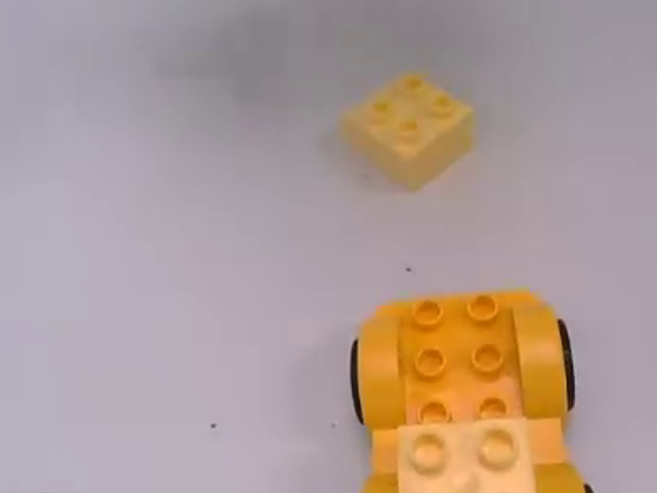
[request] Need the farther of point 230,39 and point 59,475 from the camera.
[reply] Point 230,39
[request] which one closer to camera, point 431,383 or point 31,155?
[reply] Point 431,383
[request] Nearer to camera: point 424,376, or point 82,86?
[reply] Point 424,376
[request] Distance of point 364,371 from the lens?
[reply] 7.0 in
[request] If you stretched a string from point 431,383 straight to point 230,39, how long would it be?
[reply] 8.9 in
